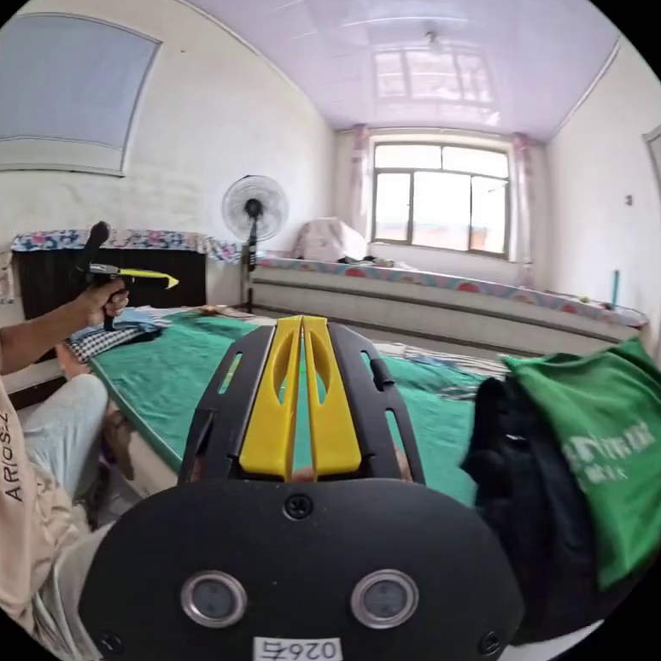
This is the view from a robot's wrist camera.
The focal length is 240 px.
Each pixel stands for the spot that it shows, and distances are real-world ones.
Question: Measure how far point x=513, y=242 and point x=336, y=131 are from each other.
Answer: 3.72 metres

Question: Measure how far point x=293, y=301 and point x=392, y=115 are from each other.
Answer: 3.74 metres

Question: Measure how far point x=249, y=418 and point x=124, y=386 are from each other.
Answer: 0.77 metres

